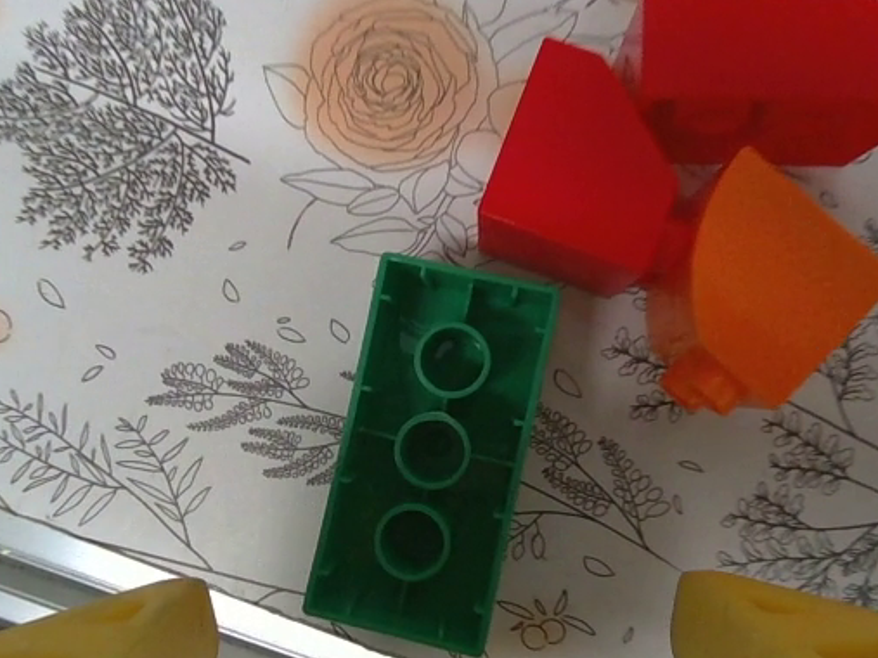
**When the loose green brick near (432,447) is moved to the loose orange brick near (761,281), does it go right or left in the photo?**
Right.

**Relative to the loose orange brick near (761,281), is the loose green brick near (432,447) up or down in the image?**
Down.

